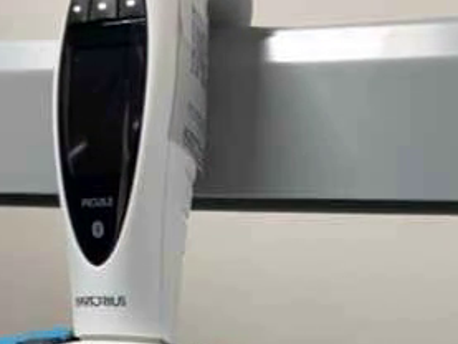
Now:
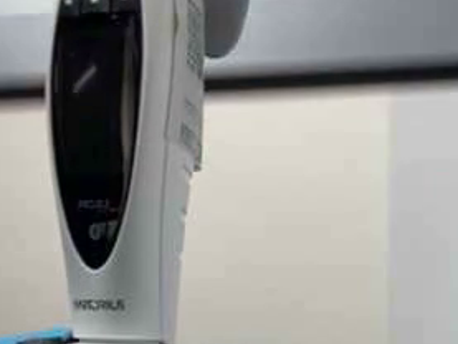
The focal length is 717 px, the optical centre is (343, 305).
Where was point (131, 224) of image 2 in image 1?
moved
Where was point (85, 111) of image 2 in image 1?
moved
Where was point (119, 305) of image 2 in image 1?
moved
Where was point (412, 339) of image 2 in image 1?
out of view
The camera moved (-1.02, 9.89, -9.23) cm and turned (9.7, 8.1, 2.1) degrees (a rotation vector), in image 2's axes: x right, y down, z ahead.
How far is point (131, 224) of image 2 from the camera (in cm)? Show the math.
Match in image 1: it moved, so can't triangulate
Estimated depth ~ 12.5 cm
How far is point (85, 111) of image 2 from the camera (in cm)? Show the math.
Match in image 1: it moved, so can't triangulate
Estimated depth ~ 12.2 cm
